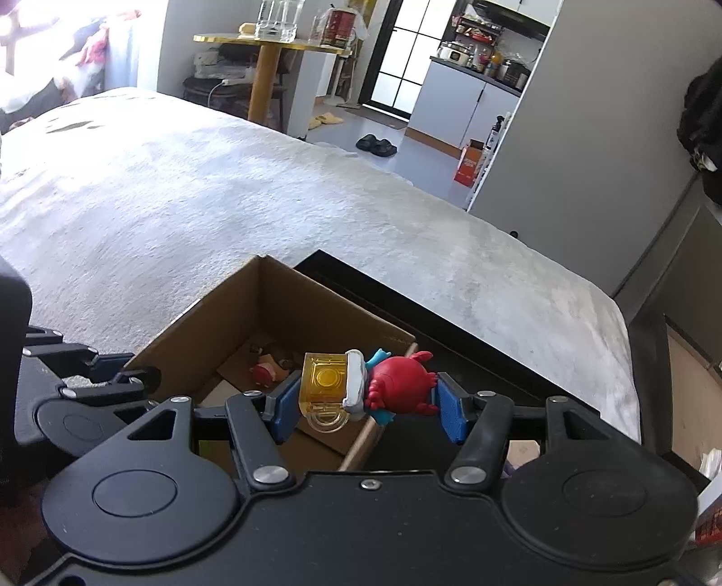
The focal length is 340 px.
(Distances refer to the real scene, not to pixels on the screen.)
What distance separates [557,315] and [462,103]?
7.285ft

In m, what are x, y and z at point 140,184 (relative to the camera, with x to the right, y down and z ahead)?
(-0.384, -0.189, 0.442)

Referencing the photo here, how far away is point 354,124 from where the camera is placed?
234.1cm

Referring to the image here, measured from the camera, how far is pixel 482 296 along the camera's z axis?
47.3cm

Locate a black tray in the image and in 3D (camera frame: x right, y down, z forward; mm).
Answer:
(451, 349), at (88, 57, 358)

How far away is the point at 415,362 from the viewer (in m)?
0.122

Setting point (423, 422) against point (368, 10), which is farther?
point (368, 10)

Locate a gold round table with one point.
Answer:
(270,49)

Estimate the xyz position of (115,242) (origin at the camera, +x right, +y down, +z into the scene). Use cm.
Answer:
(-32.8, -7.1, 33.8)

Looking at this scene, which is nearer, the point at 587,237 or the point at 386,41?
the point at 587,237

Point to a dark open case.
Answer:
(686, 315)

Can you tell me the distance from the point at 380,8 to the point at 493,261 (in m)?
2.990

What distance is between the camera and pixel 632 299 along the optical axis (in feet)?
3.931

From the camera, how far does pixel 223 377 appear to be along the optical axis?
0.841ft

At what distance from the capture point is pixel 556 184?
124.2 cm

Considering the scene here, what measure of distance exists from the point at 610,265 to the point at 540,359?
1296 mm

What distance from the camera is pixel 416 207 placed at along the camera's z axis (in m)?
0.618

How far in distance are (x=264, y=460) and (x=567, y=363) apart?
18.25 inches

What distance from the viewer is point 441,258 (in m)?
0.517

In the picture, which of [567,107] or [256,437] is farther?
[567,107]
